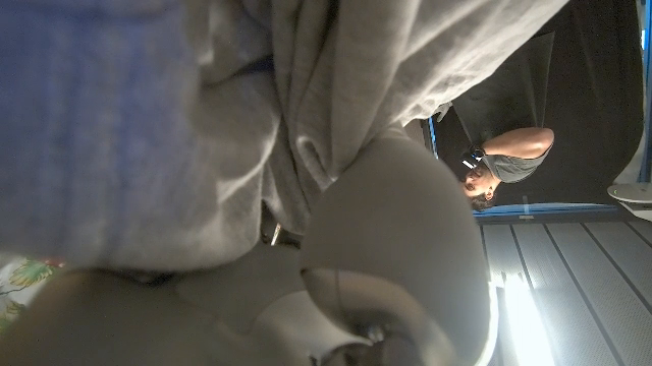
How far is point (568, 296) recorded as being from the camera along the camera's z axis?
1293 millimetres

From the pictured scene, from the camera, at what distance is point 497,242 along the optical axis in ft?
5.799

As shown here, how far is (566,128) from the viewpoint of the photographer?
4.675 feet

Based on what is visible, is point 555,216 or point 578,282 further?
point 555,216

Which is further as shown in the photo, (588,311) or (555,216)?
(555,216)

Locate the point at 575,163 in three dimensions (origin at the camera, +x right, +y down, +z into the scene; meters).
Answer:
(1.677, -0.156, 1.496)

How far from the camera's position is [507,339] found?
3.975 feet

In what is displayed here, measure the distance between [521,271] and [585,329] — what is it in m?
0.384

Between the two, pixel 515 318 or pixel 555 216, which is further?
pixel 555 216

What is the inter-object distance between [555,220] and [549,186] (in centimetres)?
28.1

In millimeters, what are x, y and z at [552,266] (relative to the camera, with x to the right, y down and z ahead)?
(1493, 468, 1462)

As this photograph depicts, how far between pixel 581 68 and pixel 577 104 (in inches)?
7.48

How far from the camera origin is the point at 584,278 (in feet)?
4.429

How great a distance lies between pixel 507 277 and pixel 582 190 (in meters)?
0.771

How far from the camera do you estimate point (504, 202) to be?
1876 mm

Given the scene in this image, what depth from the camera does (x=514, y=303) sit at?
1348 mm

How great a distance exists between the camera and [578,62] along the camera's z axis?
1245 millimetres

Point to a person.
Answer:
(501, 163)

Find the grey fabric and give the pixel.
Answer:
(204, 122)
